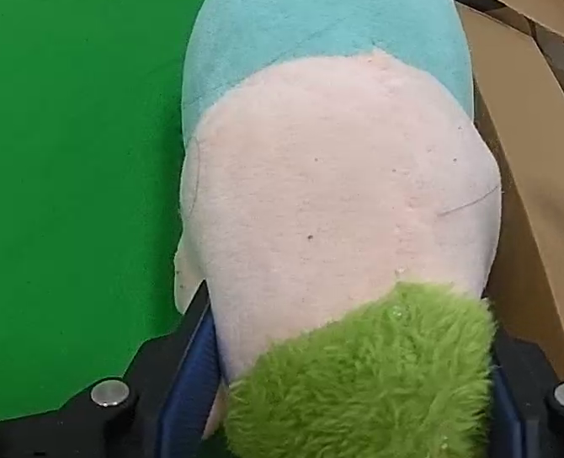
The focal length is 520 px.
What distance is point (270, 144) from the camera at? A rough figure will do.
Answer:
11 cm
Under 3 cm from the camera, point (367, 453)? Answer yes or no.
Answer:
no
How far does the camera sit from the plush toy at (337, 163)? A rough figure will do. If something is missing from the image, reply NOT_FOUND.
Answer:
10 cm
